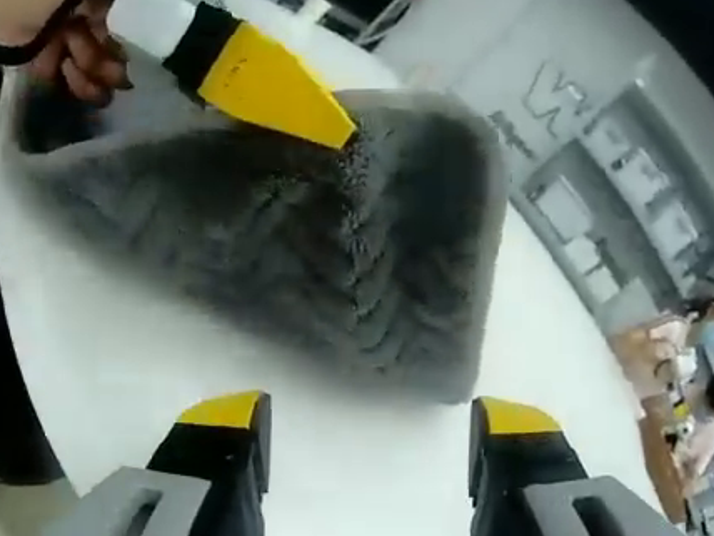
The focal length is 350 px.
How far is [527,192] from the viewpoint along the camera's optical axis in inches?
84.02

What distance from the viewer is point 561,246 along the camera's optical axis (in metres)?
2.035

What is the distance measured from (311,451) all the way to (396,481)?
0.057 meters

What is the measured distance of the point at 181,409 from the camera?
128mm

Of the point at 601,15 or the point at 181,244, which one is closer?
the point at 181,244

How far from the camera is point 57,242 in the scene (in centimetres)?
12.1

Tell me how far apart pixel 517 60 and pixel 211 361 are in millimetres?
2641

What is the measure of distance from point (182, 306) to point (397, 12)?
8.854 ft

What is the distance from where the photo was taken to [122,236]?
15.0cm

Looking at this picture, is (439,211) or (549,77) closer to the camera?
(439,211)

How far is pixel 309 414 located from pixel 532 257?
0.764 meters

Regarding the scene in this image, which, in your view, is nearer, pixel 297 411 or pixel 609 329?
pixel 297 411

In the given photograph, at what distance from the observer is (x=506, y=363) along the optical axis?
35.2cm

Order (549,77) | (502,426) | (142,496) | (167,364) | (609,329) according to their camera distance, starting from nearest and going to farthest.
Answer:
(142,496) < (502,426) < (167,364) < (609,329) < (549,77)

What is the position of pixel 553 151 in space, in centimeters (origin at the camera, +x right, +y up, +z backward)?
(134.8, 77.6, -205.8)

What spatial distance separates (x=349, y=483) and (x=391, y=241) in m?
0.124

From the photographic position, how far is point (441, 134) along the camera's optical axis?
10.6 cm

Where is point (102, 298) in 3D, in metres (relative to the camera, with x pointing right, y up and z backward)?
(-0.113, -0.016, -0.128)

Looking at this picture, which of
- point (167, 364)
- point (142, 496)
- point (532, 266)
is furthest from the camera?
point (532, 266)

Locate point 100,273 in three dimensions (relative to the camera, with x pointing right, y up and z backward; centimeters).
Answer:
(-11.8, -0.5, -13.3)

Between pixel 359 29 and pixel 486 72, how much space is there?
100.7cm

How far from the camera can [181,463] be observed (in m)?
0.066

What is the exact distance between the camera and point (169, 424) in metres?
0.120
